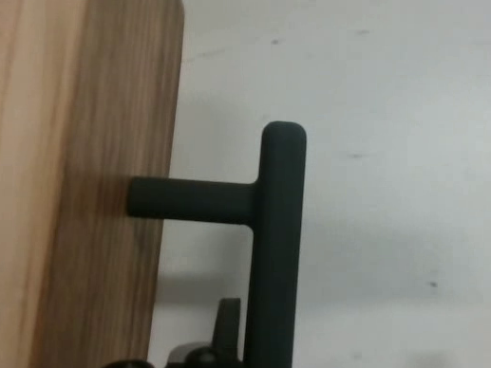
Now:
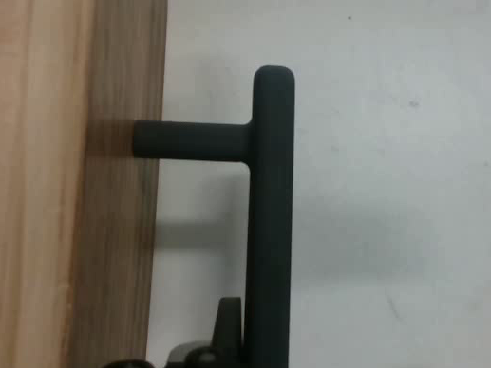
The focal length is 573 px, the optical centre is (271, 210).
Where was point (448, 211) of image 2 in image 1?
out of view
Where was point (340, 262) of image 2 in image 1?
out of view
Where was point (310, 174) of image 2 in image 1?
out of view
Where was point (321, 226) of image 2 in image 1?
out of view
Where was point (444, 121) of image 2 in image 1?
out of view
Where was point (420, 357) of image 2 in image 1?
out of view
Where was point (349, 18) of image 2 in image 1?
out of view
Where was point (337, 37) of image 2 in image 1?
out of view
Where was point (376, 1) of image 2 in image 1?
out of view
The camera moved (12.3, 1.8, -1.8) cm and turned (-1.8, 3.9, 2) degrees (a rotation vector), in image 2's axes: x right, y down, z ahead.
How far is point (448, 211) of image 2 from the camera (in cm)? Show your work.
In image 1: out of view, so can't triangulate
Depth by eye ≈ 27.1 cm
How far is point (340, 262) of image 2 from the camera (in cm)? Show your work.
In image 1: out of view, so can't triangulate
Depth by eye ≈ 26.6 cm
